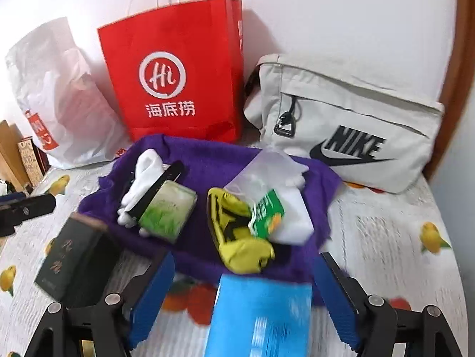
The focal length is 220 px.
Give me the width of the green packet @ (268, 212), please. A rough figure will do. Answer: ~5 cm
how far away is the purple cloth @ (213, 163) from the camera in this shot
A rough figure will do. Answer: ~37 cm
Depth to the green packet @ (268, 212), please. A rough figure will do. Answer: ~24 cm
